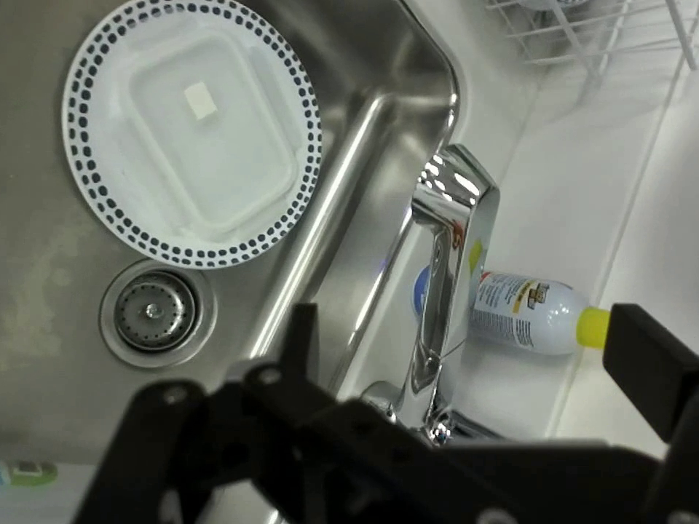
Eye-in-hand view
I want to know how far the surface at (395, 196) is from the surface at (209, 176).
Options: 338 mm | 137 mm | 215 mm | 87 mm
215 mm
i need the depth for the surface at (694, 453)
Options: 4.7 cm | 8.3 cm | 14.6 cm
8.3 cm
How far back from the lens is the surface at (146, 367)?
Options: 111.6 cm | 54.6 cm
54.6 cm
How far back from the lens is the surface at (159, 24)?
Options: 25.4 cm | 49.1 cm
49.1 cm
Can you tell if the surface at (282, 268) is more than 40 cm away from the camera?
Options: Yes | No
Yes
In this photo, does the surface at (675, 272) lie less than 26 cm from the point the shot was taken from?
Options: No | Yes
No
